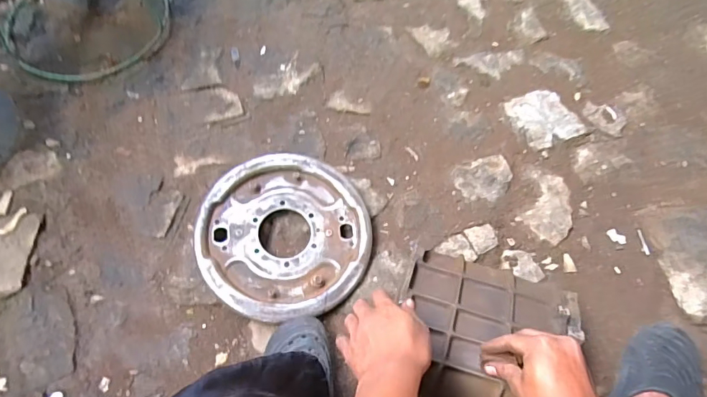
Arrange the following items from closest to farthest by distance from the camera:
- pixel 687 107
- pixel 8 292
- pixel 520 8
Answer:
pixel 8 292
pixel 687 107
pixel 520 8

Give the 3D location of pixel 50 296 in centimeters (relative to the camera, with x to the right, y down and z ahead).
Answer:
(-50.1, 16.2, 74.1)

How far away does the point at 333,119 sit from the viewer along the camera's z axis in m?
0.935

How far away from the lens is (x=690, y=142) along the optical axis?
0.921m

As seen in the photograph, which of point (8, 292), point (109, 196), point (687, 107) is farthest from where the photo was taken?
point (687, 107)

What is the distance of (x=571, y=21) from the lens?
1060 millimetres

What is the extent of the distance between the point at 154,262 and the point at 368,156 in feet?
1.449

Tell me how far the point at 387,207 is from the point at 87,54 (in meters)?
0.726

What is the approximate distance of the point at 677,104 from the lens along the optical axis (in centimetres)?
96.6

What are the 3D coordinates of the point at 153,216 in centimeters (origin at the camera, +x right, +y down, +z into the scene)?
(-36.4, 3.3, 81.5)

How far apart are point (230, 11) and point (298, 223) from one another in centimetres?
55.6

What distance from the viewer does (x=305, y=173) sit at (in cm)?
82.8

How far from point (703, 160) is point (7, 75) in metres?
1.430

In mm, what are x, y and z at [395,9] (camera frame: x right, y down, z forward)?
(100, -450, 1069)

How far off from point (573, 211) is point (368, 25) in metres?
0.607

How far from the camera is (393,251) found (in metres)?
0.811

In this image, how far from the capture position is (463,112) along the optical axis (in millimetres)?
950

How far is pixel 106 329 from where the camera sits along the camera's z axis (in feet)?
2.401

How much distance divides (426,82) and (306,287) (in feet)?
1.714

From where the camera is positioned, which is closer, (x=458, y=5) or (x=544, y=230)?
(x=544, y=230)

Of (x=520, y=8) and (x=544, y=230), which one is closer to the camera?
(x=544, y=230)

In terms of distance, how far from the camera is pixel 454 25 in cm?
105.2

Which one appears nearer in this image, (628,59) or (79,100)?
(79,100)
